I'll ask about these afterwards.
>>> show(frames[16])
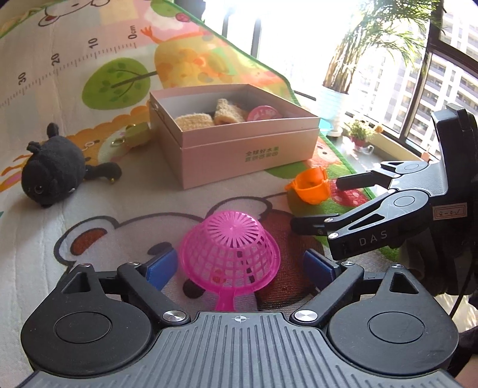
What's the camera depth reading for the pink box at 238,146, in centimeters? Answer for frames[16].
24.0

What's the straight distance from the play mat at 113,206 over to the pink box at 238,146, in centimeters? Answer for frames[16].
15.0

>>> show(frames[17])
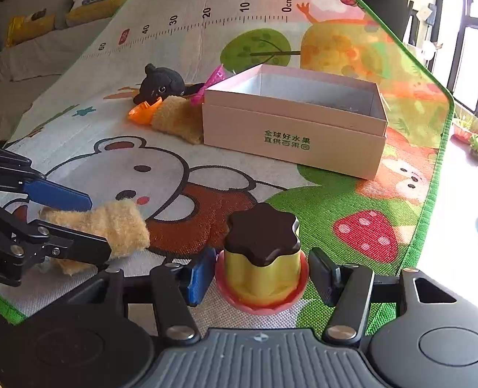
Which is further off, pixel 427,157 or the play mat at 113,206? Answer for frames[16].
pixel 427,157

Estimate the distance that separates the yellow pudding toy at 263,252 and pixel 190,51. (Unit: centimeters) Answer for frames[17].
65.2

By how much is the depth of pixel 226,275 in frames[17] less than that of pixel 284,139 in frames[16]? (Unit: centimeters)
15.0

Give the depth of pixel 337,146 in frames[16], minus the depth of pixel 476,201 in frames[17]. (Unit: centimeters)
52.6

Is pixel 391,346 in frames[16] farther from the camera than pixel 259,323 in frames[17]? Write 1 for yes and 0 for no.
0

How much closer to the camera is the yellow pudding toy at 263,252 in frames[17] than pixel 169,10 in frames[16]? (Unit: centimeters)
32.5

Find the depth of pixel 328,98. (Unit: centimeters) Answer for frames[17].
42.3

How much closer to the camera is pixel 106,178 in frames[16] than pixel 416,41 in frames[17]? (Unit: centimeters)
223.8

